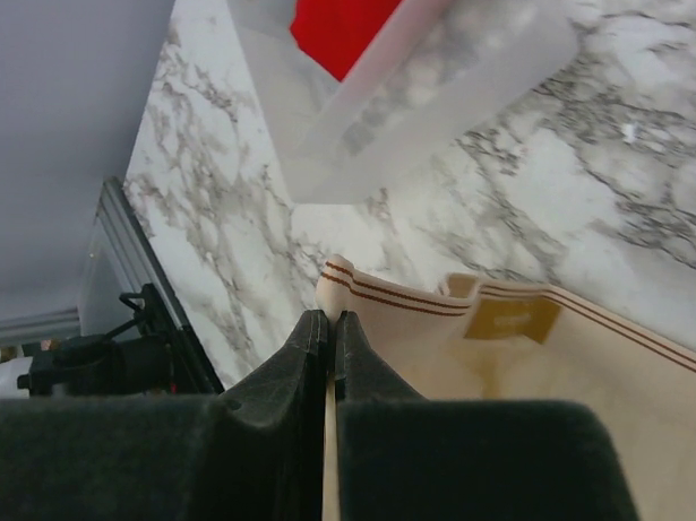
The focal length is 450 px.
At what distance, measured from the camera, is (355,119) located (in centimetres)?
31.3

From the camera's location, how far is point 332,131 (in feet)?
0.985

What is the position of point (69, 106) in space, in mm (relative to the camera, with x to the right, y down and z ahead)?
(-346, -191, 549)

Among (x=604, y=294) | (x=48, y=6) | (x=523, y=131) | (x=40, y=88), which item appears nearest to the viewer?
(x=604, y=294)

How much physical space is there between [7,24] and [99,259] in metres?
0.339

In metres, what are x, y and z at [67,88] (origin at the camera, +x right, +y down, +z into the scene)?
(-0.339, -0.208, 0.534)

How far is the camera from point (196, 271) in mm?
490

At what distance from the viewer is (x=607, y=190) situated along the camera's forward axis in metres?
0.211

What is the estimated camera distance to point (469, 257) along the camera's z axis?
0.865ft

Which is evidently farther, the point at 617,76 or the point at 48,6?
the point at 48,6

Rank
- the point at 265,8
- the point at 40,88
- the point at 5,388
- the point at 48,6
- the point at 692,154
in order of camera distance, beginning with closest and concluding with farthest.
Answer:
the point at 692,154 → the point at 265,8 → the point at 5,388 → the point at 48,6 → the point at 40,88

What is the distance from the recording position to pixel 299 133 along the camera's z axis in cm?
31.0

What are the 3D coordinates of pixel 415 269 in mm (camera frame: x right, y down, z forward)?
(44, 6, 290)

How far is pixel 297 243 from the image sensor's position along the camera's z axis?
37.0cm

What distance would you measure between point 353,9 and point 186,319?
0.390 metres

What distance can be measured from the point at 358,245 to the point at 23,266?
614 mm

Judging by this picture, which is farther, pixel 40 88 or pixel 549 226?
pixel 40 88

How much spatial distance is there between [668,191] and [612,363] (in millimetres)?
84

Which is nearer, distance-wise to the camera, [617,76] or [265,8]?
[617,76]

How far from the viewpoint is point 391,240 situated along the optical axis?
30.3cm

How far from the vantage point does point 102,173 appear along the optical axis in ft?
2.103

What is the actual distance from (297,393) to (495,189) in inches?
8.05

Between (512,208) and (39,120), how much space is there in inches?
22.63
